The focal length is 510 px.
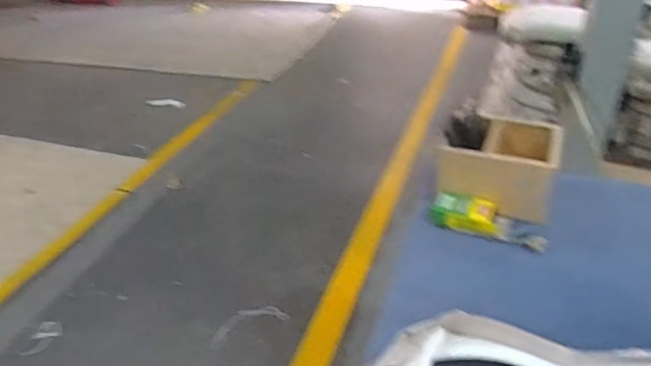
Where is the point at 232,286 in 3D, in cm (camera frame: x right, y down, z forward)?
(-37.8, 42.1, 209.2)

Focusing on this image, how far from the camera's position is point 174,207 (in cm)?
249.3

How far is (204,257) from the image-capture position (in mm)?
2186

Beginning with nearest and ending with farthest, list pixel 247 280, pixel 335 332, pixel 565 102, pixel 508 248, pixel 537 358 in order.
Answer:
pixel 537 358, pixel 508 248, pixel 565 102, pixel 335 332, pixel 247 280

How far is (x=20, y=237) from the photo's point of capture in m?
2.429

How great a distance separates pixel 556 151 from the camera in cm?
101.3

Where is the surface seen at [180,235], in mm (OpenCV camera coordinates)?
(-650, 235, 2289)

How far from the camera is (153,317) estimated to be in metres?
1.871

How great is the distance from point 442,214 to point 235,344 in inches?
41.07

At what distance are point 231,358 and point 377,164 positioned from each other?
1.341 m

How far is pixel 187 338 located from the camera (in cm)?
177.3

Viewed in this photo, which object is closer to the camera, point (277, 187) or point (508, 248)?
point (508, 248)

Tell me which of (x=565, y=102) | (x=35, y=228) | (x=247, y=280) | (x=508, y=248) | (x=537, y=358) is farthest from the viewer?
(x=35, y=228)

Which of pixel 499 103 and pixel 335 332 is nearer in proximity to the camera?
pixel 335 332

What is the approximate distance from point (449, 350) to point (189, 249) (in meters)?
1.695

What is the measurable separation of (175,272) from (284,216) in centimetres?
61.8

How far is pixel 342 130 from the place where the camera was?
9.241 feet

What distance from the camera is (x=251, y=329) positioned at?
1.798 meters

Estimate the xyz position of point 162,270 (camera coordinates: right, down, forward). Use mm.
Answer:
(-657, 352, 2060)

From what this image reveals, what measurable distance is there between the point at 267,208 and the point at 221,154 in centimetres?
53.8

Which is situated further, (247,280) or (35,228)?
(35,228)

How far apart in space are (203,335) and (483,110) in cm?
184.9

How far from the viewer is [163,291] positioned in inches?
77.97
